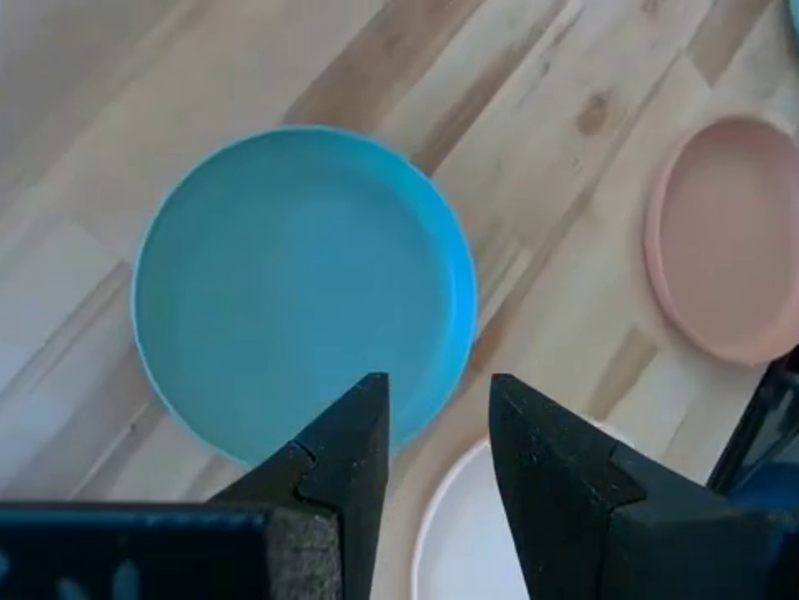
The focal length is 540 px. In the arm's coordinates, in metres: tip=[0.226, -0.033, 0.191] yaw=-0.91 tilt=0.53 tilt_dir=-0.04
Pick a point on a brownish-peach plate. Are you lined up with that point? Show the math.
Brownish-peach plate: pixel (736, 235)
Where the gripper would land: (288, 356)
Offset right in the image ≈ 0.351 m
Offset up in the image ≈ 0.088 m
Image right, in the arm's axes = (cos(yaw), sin(yaw)) = (cos(-0.91), sin(-0.91)) = (0.614, -0.790)
Image up, in the arm's axes = (-sin(yaw), cos(yaw)) = (0.790, 0.614)
Move = offset right · image right + offset up · image up = 0.351 · (0.614, -0.790) + 0.088 · (0.790, 0.614) = (0.285, -0.223) m
Goal = tip + move = (0.226, -0.033) + (0.285, -0.223) = (0.511, -0.256) m
Length of the move = √(0.285² + (-0.223)²) = 0.362 m
Lined up (within 0.02 m)? 0.362 ≥ 0.02, so no
